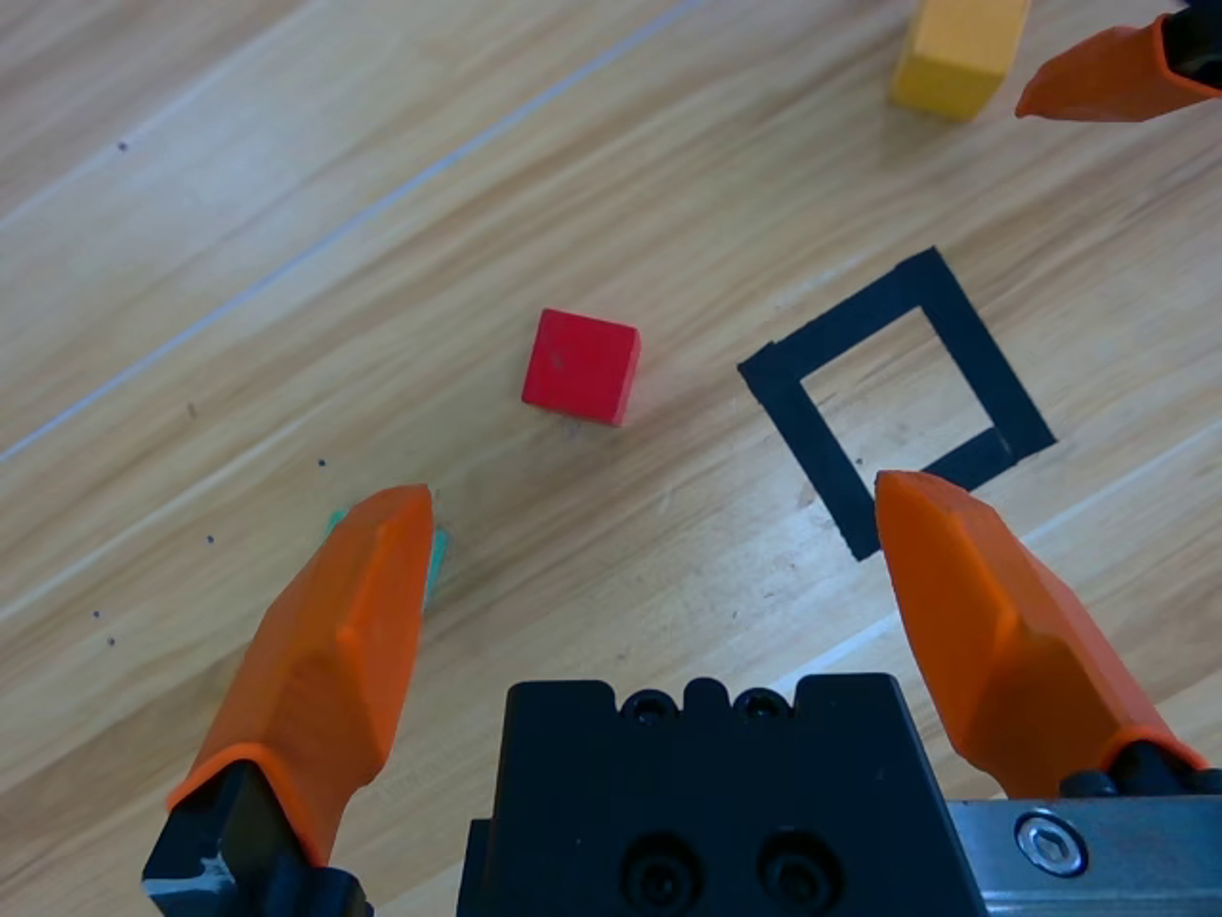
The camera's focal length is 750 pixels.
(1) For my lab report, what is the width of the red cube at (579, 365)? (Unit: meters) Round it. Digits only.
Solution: 0.04
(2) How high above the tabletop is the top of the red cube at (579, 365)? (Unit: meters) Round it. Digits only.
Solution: 0.04
